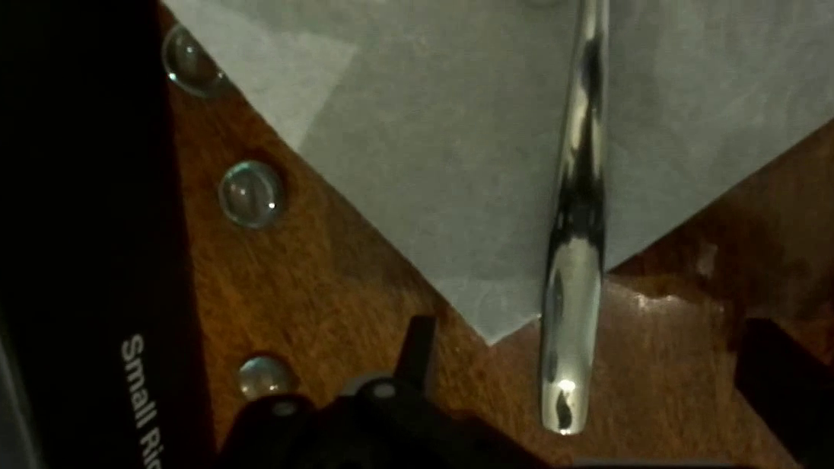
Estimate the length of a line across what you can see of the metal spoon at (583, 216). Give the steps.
True size ≈ 1.3 cm
Edges: (555, 214), (604, 219)
Size in pixels = √((604 - 555)² + (219 - 214)²) = 49 px
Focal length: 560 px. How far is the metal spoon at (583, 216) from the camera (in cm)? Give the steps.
Depth = focal length · true size / size in pixels = 560 · 1.3 / 49 = 14.9 cm
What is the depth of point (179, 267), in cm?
16.4
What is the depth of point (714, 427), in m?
0.178
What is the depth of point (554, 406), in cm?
15.7
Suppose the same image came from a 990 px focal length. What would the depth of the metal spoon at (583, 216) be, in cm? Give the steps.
Depth = focal length · true size / size in pixels = 990 · 1.3 / 49 = 26.3 cm
